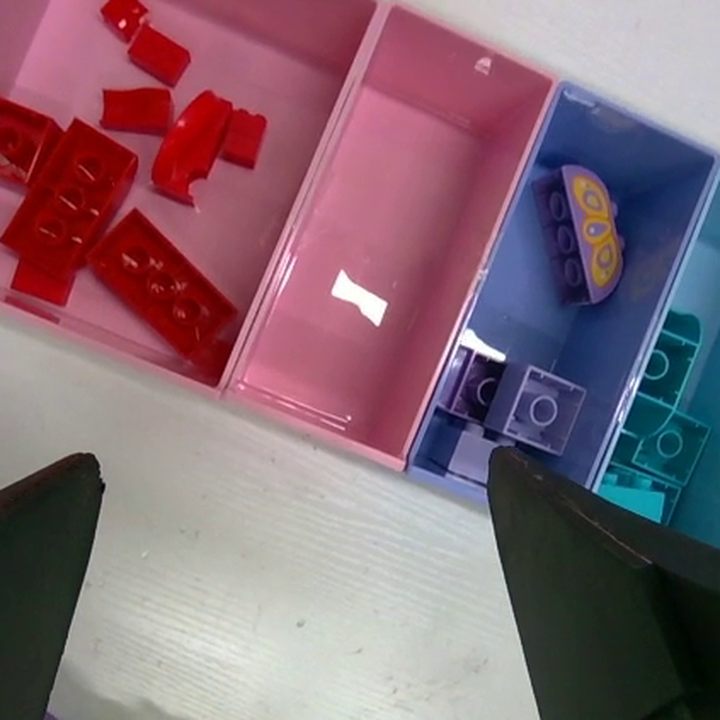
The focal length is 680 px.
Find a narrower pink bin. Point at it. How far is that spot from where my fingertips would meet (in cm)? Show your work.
Where the fingertips would meet: at (293, 464), depth: about 14.9 cm
Narrower pink bin: at (368, 291), depth: about 32.5 cm
Forward = object depth - fingertip depth = 32.5 - 14.9 = 17.6 cm
Right of the fingertips: about 3.0 cm
Down from the fingertips: about -6.0 cm
Straight-line distance = sqrt(forward^2 + right^2 + down^2) = sqrt(17.6^2 + 3.0^2 + (-6.0)^2) = 18.8 cm
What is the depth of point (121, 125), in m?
0.304
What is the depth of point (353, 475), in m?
0.330
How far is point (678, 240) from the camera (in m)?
0.270
